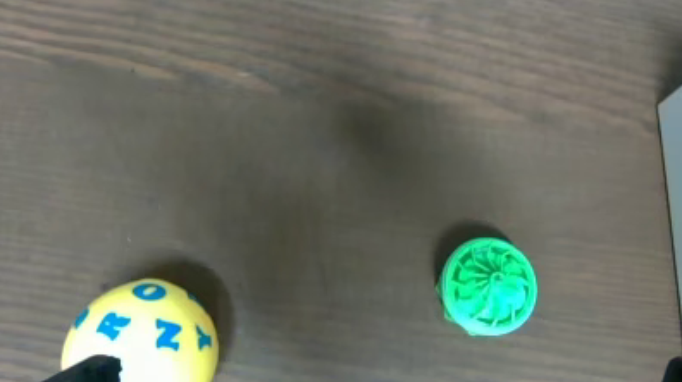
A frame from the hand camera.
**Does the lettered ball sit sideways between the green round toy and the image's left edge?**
Yes

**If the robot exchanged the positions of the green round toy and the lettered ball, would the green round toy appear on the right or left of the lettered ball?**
Left

